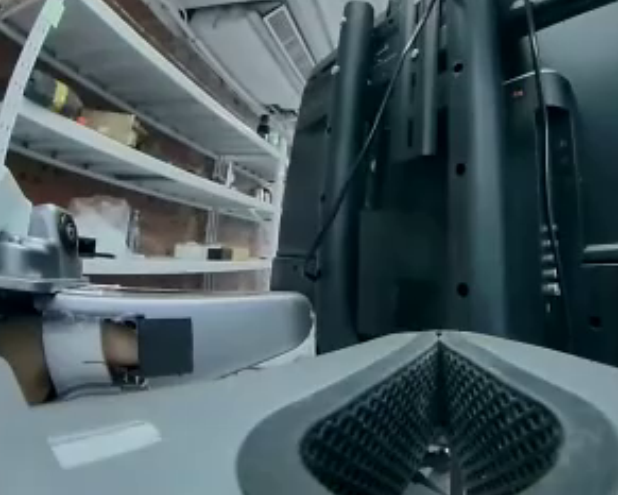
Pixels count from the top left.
* **viewer distance to the surface at (606, 58):** 0.187 meters.
* **farther from camera (the surface at (374, 128) vs the surface at (585, 5)):** The surface at (374, 128).
* **the surface at (173, 109) observed depth:** 1.862 meters.
* **the surface at (330, 304) distance to camera:** 0.399 meters.
* **depth at the surface at (472, 1):** 0.209 meters.
* **the surface at (515, 279) depth from viewpoint:** 0.207 meters.
